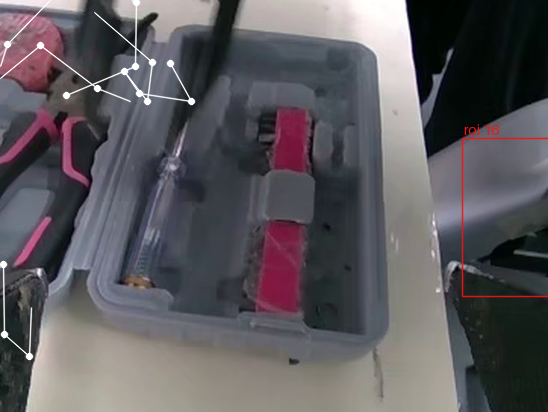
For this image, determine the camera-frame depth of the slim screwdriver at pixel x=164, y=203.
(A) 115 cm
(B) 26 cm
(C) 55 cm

(B) 26 cm

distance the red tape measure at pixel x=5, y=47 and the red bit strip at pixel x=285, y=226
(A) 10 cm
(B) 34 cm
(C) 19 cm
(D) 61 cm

(C) 19 cm

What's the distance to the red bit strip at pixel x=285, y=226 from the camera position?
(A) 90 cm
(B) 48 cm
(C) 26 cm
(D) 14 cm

(C) 26 cm

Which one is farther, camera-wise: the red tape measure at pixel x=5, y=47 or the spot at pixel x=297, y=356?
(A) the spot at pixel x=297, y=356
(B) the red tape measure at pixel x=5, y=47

(B) the red tape measure at pixel x=5, y=47

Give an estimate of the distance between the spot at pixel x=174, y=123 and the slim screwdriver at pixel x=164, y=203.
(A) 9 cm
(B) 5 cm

(B) 5 cm

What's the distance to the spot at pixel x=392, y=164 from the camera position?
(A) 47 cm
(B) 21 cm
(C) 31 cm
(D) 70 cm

(C) 31 cm

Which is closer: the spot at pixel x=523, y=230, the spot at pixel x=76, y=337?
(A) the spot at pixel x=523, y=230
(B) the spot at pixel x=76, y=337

(B) the spot at pixel x=76, y=337

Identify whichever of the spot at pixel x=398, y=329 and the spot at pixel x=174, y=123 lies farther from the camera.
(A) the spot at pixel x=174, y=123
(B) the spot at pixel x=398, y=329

(A) the spot at pixel x=174, y=123

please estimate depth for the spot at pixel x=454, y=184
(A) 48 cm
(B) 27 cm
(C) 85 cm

(A) 48 cm

